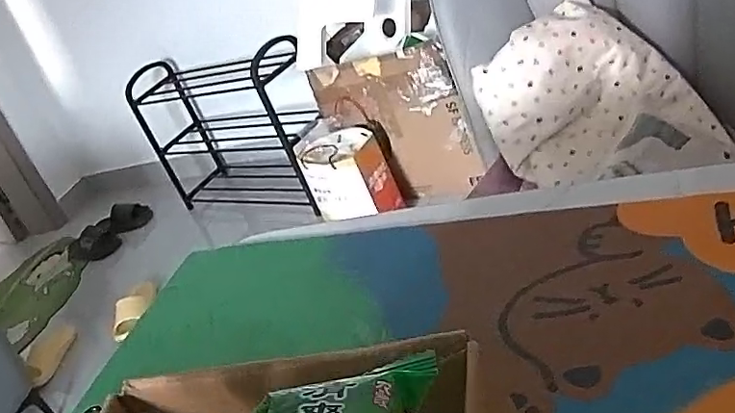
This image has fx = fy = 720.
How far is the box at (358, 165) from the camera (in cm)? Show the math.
True size: about 21.3 cm
Edge pixels: (310, 188), (384, 154)
Size in the image = sqrt((384 - 310)^2 + (188 - 154)^2) = 81 px
Distance from the camera = focal length * true size / size in the image = 720 * 21.3 / 81 = 189.3 cm
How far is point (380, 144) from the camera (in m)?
1.88
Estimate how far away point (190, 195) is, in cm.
251.2
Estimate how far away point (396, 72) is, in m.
1.73
